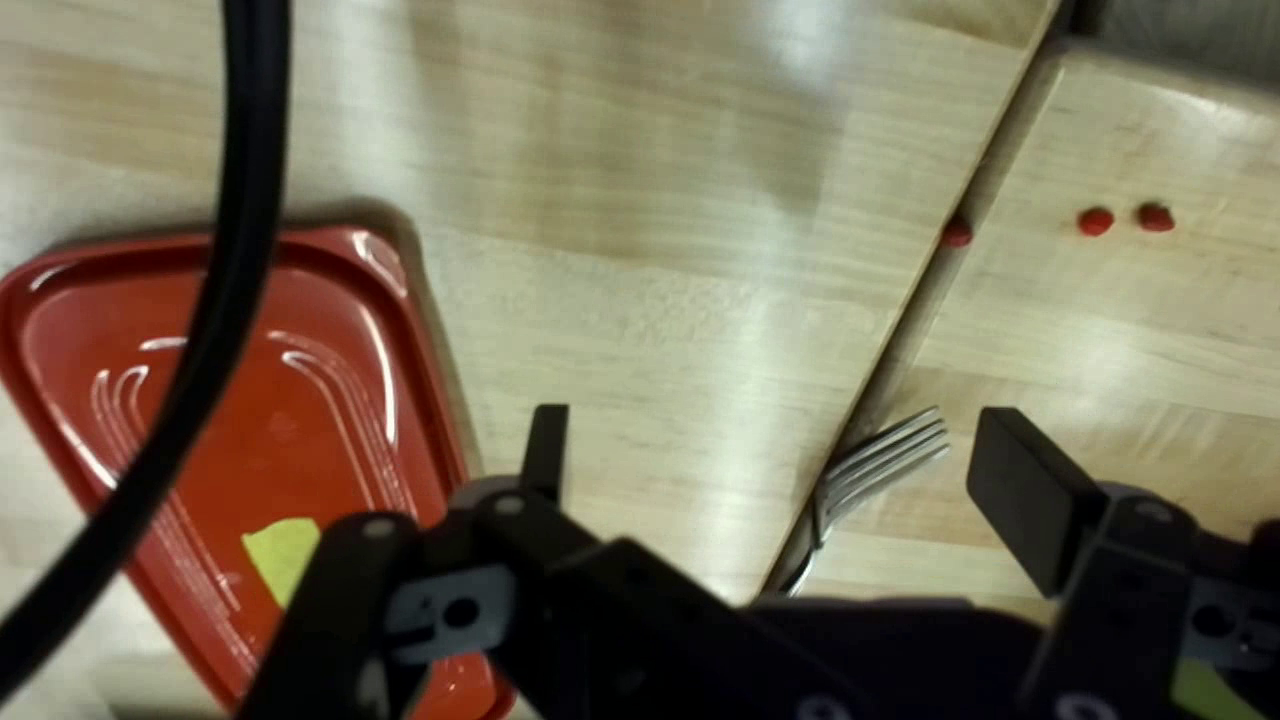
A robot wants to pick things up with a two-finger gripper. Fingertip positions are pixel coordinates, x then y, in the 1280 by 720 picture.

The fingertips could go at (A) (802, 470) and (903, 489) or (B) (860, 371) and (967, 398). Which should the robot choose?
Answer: A

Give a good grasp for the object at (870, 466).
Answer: [[818, 454], [901, 484]]

